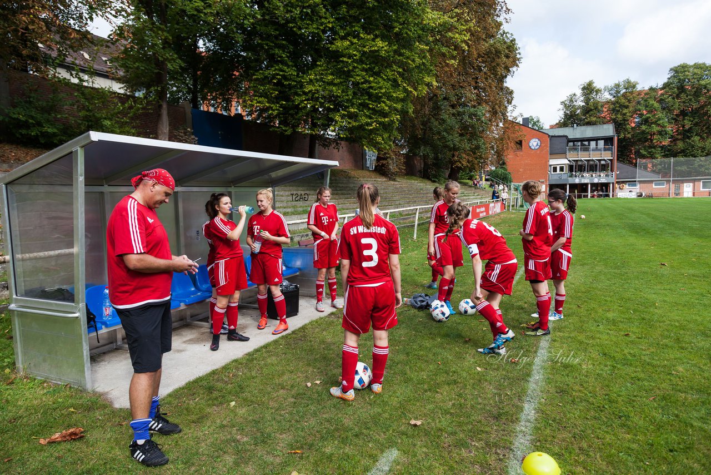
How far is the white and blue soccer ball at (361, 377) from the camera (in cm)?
398.6
